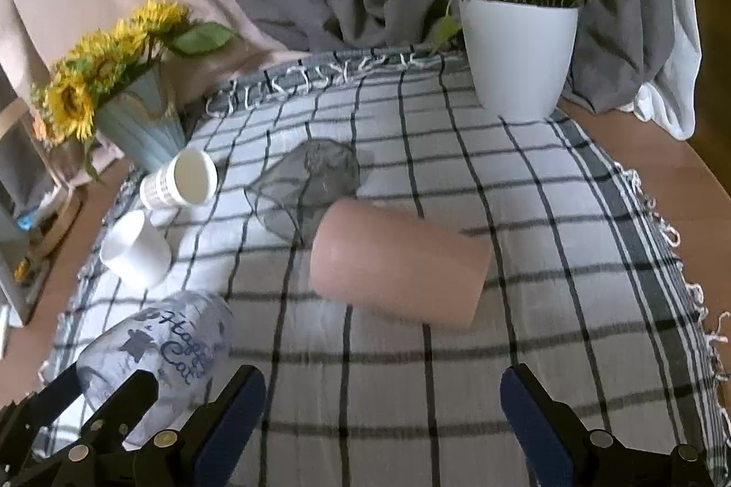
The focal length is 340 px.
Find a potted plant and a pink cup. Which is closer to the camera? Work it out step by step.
Potted plant: pixel (522, 50), depth ~ 28.2 cm
Pink cup: pixel (400, 264), depth ~ 20.3 cm
Compare the depths: 20.3 < 28.2
Answer: pink cup
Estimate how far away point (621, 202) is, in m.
0.27
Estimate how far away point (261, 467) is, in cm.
19.8
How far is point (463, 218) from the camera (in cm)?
29.1
